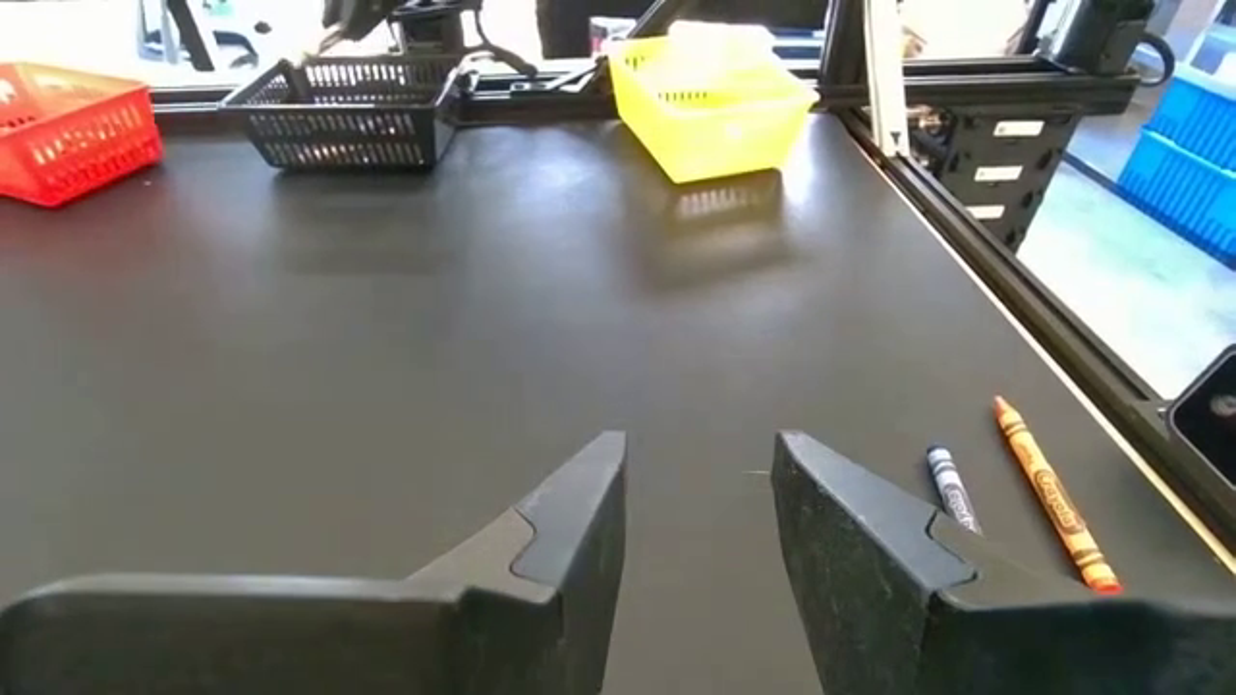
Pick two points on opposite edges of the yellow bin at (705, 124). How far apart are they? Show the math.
Physical size ≈ 14.7 cm
Opposite edges: (620, 116), (812, 89)
Size in the image = √((812 - 620)² + (116 - 89)²) = 194 px
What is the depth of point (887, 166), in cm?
48.2
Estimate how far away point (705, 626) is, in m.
0.207
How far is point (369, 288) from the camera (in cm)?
35.7
